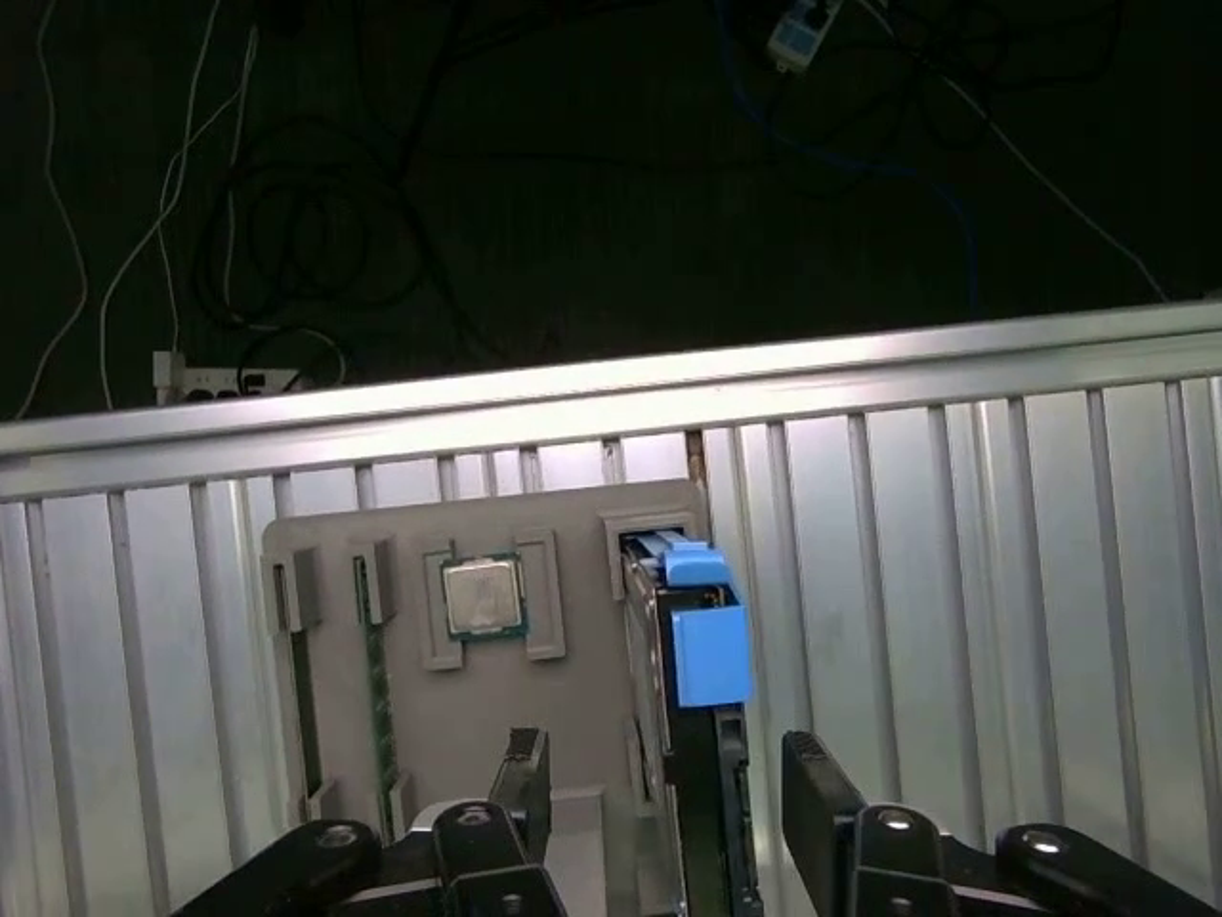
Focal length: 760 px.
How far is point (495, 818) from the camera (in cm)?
10.5
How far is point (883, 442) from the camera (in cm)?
36.8
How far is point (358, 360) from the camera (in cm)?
118.9
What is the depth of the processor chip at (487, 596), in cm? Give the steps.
Real size ≈ 3.6 cm
Edge pixels: (444, 601), (522, 593)
Size in the image = sqrt((522 - 444)^2 + (601 - 593)^2) = 78 px
Depth = focal length * real size / size in the image = 760 * 3.6 / 78 = 35.1 cm
